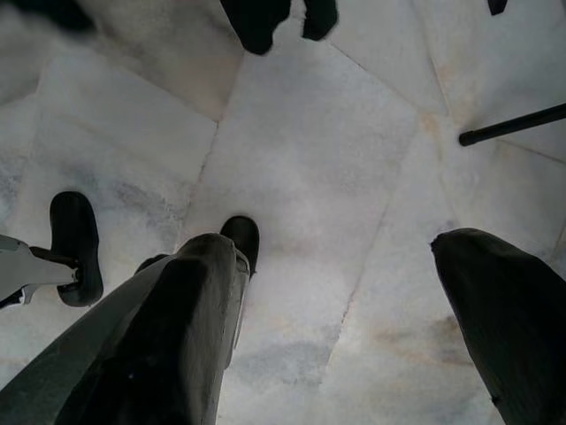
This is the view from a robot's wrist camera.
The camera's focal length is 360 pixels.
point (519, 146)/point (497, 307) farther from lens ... point (519, 146)
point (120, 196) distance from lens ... 0.570m
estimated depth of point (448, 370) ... 0.645m
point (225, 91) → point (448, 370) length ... 0.625m
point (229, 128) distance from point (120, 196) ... 0.206m
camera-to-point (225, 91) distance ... 0.557m
